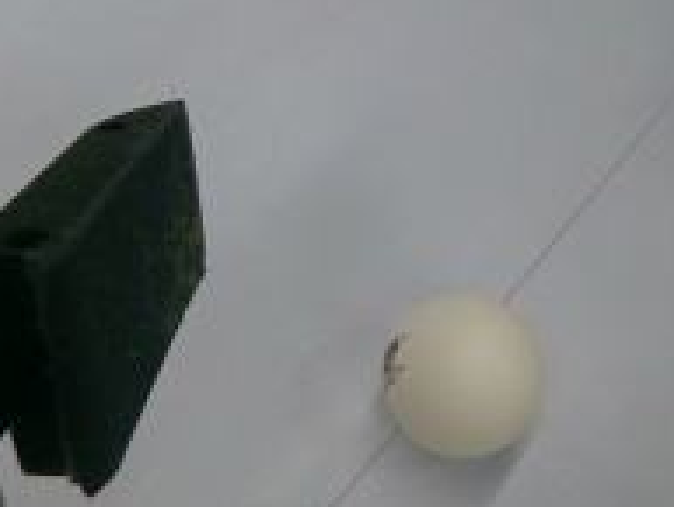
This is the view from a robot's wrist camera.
Find the depth of the spot at x=504, y=302.
A) 22.2 centimeters
B) 11.6 centimeters
A
Is the spot at x=75, y=229 or is the spot at x=550, y=71 the farther one from the camera?
A) the spot at x=550, y=71
B) the spot at x=75, y=229
A
What's the camera's distance to the spot at x=204, y=134?
A) 24.0 centimeters
B) 12.6 centimeters
C) 6.6 centimeters
D) 45.5 centimeters
A
Which is the more faraway one, the spot at x=511, y=110 or the spot at x=26, y=291?
A) the spot at x=26, y=291
B) the spot at x=511, y=110
B
